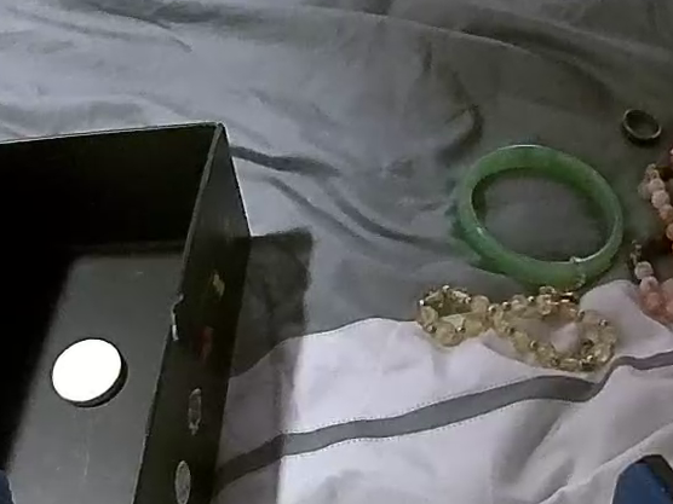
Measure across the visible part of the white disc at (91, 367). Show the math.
Physical size ≈ 3.0 cm
Opposite edges: (62, 397), (114, 345)
Apparent size = √((114 − 62)² + (397 − 345)²) = 74 px
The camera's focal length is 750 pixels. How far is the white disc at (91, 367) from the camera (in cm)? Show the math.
Depth = focal length × physical size ÷ apparent size = 750 × 3.0 ÷ 74 = 30.4 cm
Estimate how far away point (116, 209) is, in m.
0.32
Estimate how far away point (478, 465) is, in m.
0.23
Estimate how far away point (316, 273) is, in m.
0.31
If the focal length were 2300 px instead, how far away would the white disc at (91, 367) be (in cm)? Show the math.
Depth = focal length × physical size ÷ apparent size = 2300 × 3.0 ÷ 74 = 93.2 cm
